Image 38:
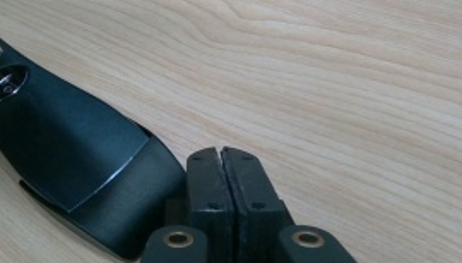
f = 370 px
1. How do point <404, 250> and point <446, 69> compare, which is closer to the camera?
point <404, 250>
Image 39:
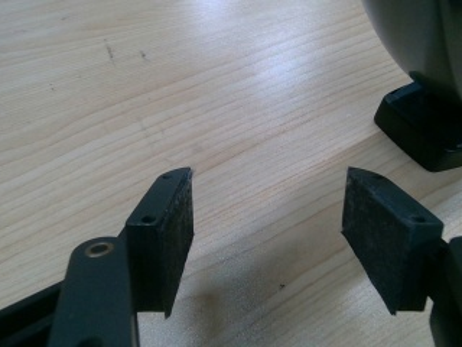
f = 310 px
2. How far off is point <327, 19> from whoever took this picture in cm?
roughly 24.0 centimetres
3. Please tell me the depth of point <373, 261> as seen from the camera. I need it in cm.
roughly 8.5 centimetres
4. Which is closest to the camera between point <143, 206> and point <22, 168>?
point <143, 206>
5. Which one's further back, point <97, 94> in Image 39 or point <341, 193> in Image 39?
point <97, 94> in Image 39
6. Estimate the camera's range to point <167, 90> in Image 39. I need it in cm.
roughly 19.8 centimetres
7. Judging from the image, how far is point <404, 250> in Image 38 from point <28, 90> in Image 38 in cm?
roughly 16.7 centimetres
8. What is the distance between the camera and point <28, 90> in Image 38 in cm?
roughly 16.3 centimetres
